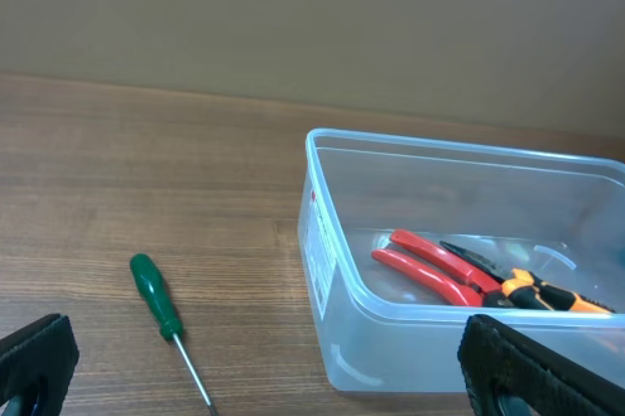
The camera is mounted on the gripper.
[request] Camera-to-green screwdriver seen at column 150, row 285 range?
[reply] 285 millimeters
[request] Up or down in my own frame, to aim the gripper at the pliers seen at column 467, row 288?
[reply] down
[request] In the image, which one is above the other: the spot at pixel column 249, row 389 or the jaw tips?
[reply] the jaw tips
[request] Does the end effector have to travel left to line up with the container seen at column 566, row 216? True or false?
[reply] false
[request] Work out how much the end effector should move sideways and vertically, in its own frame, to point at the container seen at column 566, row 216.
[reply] right by 293 millimeters; down by 130 millimeters
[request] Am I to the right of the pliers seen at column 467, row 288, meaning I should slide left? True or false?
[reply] false
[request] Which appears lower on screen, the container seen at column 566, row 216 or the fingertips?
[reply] the fingertips
